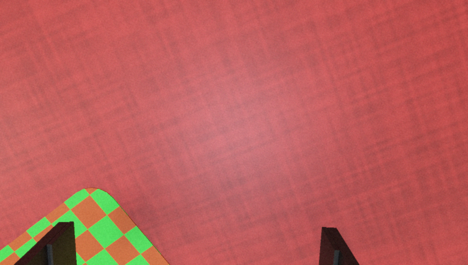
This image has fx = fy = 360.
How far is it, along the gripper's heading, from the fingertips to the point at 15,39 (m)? 0.015m
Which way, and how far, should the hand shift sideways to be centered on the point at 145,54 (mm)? left: 18mm
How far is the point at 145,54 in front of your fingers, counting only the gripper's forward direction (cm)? 1.3cm
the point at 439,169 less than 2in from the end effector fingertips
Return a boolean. false
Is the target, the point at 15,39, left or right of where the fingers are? left
